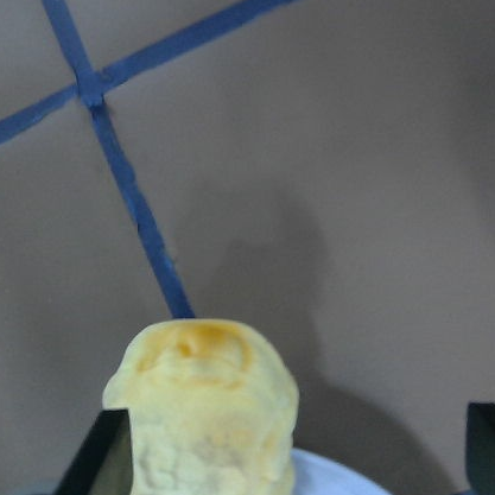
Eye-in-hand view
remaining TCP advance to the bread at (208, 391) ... 1.3 in
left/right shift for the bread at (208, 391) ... 1.1 in left
